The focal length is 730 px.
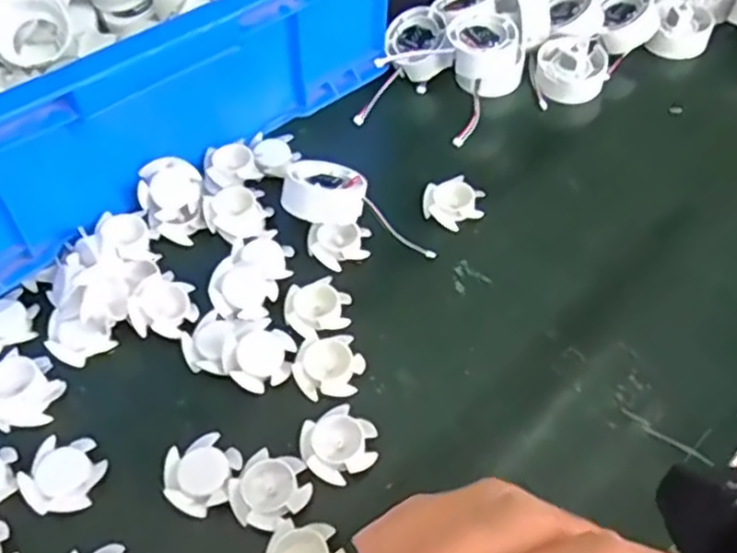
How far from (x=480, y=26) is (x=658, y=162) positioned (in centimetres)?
16.8

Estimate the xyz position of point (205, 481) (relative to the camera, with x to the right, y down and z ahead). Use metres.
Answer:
(-0.085, 0.107, 0.382)

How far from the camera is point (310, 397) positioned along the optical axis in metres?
0.417

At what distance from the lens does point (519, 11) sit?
569mm

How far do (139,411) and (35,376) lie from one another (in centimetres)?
6.1

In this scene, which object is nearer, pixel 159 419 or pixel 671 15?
pixel 159 419

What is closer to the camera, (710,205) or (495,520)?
(495,520)

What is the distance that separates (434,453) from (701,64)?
0.409 metres

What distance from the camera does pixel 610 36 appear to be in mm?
579

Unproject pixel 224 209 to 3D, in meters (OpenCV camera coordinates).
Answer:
(-0.096, -0.044, 0.485)

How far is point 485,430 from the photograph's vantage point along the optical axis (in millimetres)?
405

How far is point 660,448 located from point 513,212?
188 millimetres

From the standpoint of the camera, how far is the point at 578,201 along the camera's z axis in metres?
0.506

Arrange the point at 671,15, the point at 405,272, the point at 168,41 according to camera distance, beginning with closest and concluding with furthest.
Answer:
1. the point at 168,41
2. the point at 405,272
3. the point at 671,15

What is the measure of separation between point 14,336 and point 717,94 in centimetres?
53.9

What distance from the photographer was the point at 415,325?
45.1 cm

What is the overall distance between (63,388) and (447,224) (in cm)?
25.9

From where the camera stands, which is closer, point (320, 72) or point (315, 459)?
point (315, 459)

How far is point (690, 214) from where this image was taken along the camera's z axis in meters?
0.488

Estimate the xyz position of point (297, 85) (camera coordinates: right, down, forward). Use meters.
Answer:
(-0.053, -0.141, 0.538)

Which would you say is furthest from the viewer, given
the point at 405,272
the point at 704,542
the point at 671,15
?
the point at 671,15

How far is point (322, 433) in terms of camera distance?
39.6cm

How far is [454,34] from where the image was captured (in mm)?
543
